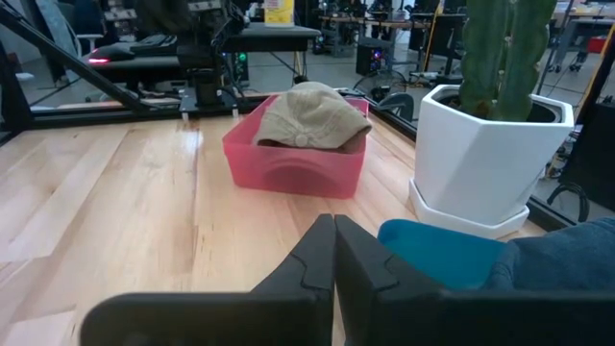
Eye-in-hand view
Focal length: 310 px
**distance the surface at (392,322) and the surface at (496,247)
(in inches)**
8.6 in

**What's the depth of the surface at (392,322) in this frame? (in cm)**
5.5 cm

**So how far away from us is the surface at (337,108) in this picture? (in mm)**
421 mm

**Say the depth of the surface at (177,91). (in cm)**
88.4 cm

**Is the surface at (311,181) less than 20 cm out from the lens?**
no

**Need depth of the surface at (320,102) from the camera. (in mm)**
432 mm

